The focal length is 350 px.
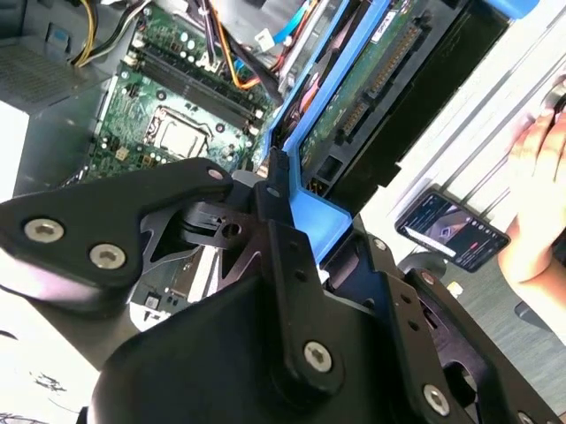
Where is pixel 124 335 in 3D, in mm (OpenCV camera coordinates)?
(-30, 24, 65)

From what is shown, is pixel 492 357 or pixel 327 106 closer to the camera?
pixel 492 357

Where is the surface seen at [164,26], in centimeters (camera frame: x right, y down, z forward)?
(-12.2, -19.2, 36.2)

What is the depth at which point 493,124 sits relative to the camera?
428mm

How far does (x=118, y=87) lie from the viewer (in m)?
0.396

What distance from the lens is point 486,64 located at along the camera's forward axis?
1.293 ft

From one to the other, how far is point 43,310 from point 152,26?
0.378 m

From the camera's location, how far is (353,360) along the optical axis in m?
0.074

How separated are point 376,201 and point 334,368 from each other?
441mm

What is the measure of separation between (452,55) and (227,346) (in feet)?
0.355

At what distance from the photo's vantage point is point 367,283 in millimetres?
106

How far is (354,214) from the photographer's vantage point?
0.139 m

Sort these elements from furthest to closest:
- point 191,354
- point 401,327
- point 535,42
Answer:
1. point 535,42
2. point 401,327
3. point 191,354

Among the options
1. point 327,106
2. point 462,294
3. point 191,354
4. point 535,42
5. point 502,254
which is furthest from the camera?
point 462,294

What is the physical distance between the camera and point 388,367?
2.99 inches

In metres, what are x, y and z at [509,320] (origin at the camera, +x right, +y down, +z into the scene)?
(1.192, 0.579, 1.812)

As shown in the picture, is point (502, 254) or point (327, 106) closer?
point (327, 106)

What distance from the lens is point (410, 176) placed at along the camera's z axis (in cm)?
46.6

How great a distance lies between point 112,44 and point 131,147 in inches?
4.66

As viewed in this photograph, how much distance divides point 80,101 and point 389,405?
1.267 ft

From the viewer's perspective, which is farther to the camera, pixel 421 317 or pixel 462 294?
pixel 462 294

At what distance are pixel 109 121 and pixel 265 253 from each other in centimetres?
40.5

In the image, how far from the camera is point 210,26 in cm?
31.1
